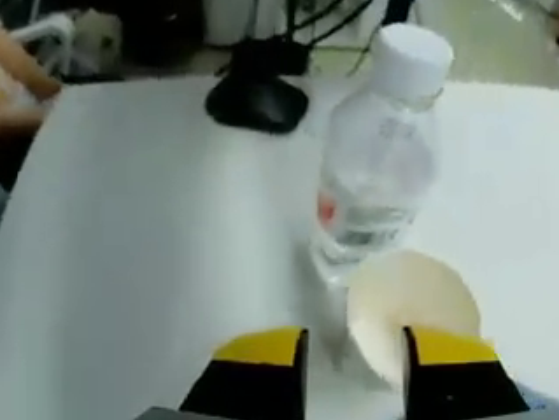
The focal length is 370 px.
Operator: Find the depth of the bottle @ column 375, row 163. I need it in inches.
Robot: I'd say 6.0 inches.
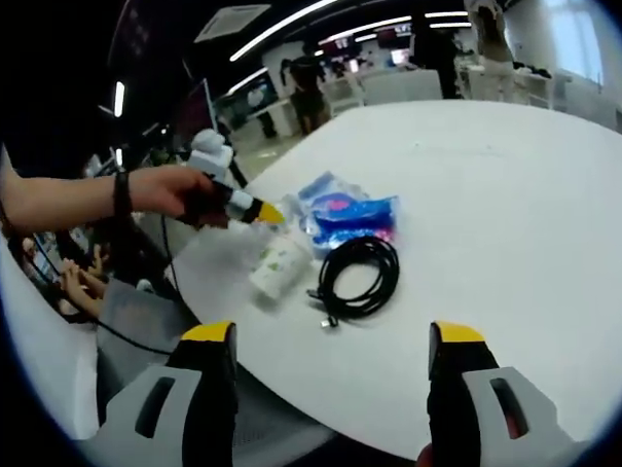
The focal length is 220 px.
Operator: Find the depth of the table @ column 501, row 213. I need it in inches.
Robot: I'd say 9.4 inches.
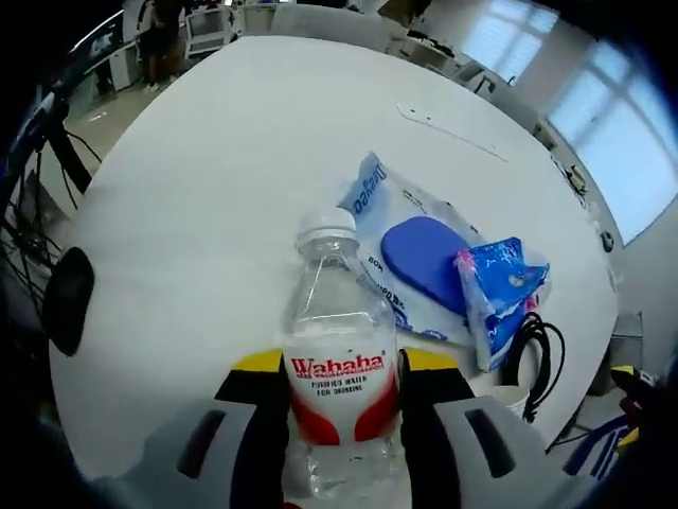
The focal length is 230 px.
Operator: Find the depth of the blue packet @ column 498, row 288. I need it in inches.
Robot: I'd say 6.3 inches.
